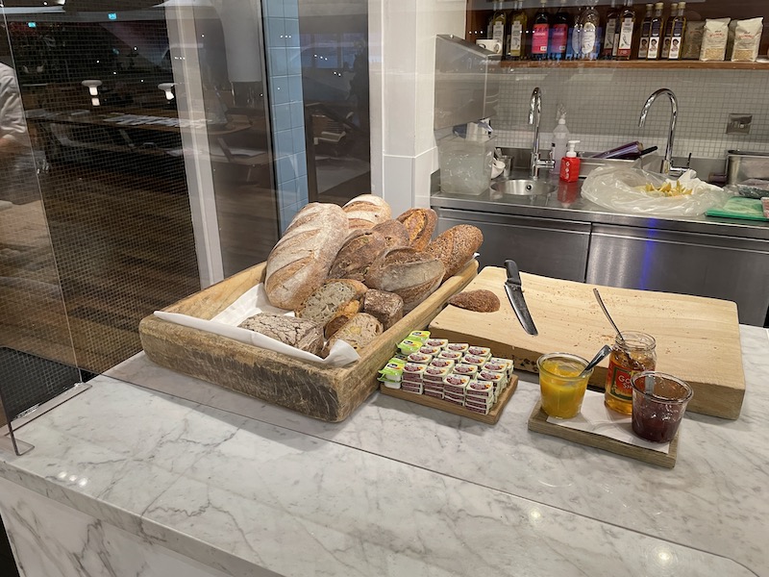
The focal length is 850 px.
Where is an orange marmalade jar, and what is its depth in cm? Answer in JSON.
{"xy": [627, 366], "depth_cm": 127.0}
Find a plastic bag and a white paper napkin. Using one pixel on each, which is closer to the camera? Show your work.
Plastic bag: at (655, 201), depth ≈ 259.8 cm
White paper napkin: at (257, 338), depth ≈ 134.2 cm
Compare the depths: 134.2 < 259.8
Closer: white paper napkin
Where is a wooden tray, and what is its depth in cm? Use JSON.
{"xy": [271, 364], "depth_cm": 130.8}
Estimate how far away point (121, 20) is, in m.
1.77
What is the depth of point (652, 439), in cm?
121.2
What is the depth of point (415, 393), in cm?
134.2
